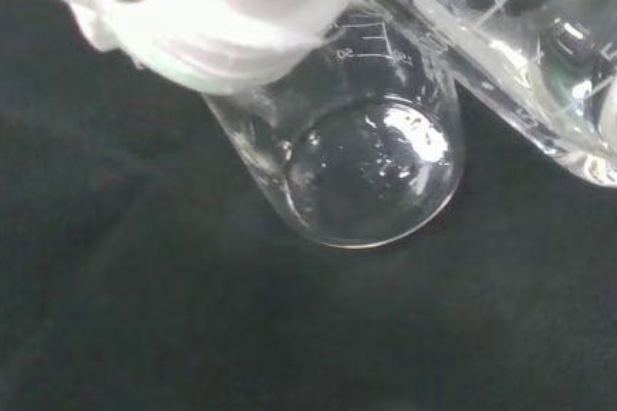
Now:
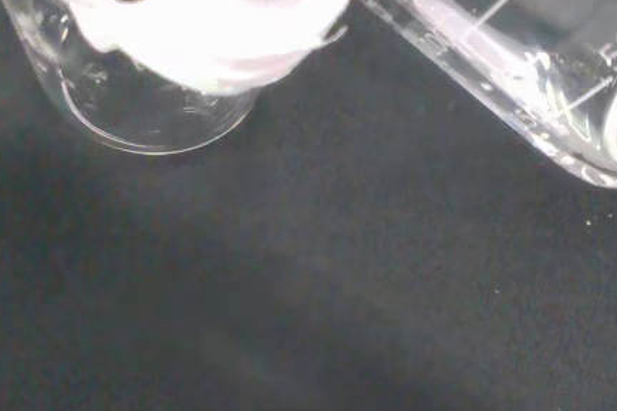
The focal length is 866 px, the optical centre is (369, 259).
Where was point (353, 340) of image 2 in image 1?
[584, 397]
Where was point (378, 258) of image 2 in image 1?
[601, 310]
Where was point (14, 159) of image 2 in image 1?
[252, 269]
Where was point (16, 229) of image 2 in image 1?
[256, 329]
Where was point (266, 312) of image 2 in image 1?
[489, 377]
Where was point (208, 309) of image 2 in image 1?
[431, 381]
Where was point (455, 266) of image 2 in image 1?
out of view
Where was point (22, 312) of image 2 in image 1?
[264, 401]
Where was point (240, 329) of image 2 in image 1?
[465, 397]
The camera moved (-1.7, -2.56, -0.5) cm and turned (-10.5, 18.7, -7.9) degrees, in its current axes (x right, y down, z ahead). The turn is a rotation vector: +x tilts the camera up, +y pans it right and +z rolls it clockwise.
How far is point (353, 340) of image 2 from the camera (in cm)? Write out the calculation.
Match in image 1: (584, 397)
Lens distortion: small
With the camera's turn undone = (584, 397) rotated by (10.5, -18.7, 7.9) degrees = (287, 243)
Disparity in y = 243 - 340 = -97 px
Pixels from centre = 243 - 259 = -16 px
Depth = (focal length × move down - pixels from centre × move ahead) / disparity = (866 × (-2.56) - (-16) × (-0.5)) / (-97) = (-2216.96 - 8) / (-97) = -2224.96 / (-97) = 22.9 cm
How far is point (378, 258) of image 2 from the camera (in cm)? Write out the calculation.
Match in image 1: (601, 310)
Lens distortion: small
With the camera's turn undone = (601, 310) rotated by (10.5, -18.7, 7.9) degrees = (315, 162)
Disparity in y = 162 - 258 = -96 px
Pixels from centre = 162 - 259 = -97 px
Depth = (focal length × move down - pixels from centre × move ahead) / disparity = (866 × (-2.56) - (-97) × (-0.5)) / (-96) = (-2216.96 - 48.5) / (-96) = -2265.46 / (-96) = 23.6 cm
